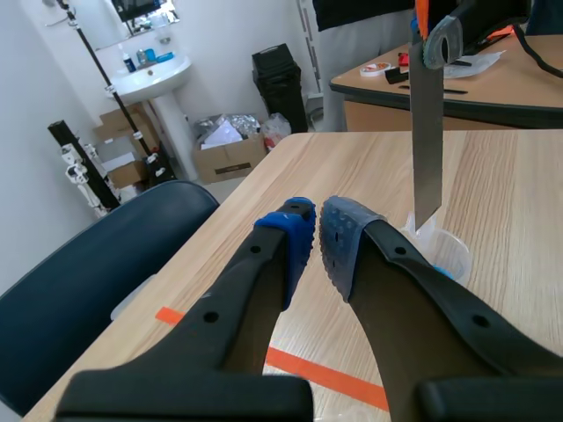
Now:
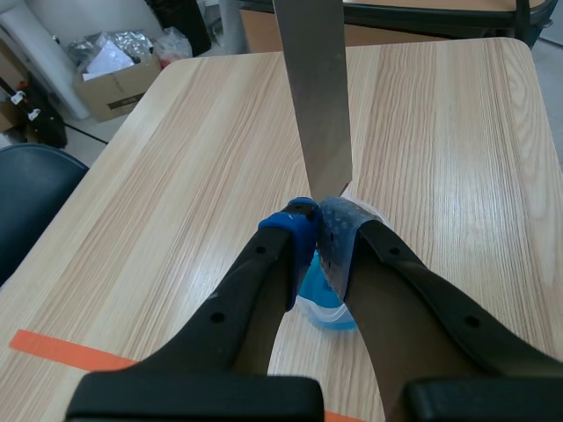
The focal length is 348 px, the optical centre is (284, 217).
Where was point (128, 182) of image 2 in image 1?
[250, 216]
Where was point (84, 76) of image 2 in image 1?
[202, 146]
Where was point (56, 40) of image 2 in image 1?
[186, 118]
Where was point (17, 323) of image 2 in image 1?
[161, 303]
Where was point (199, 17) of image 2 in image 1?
[301, 106]
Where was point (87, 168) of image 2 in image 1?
[218, 204]
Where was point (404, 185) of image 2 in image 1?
[482, 236]
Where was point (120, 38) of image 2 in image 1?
[235, 119]
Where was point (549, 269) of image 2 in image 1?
out of view
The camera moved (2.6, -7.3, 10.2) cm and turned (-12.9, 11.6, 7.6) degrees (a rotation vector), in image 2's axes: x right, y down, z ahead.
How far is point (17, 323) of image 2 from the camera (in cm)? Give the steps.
Same point in image 1: (161, 303)
Lens distortion: small
Corrected for the turn = (161, 303) rotated by (12.9, -11.6, -7.6) degrees = (89, 248)
Parallax in y = 248 - 323 = -75 px
Pixels from centre = 248 - 217 = 31 px
Depth = (focal length * move down - pixels from centre * move ahead) / parallax = (348 * (-7.3) - 31 * 10.2) / (-75) = (-2540.4 - 316.2) / (-75) = -2856.6 / (-75) = 38.1 cm
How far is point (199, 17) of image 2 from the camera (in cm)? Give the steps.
Same point in image 1: (301, 106)
Lens distortion: small
Corrected for the turn = (301, 106) rotated by (12.9, -11.6, -7.6) degrees = (205, 12)
Parallax in x = 205 - 199 = 6 px, too small to triangulate
Estimated depth ≈ 205.6 cm
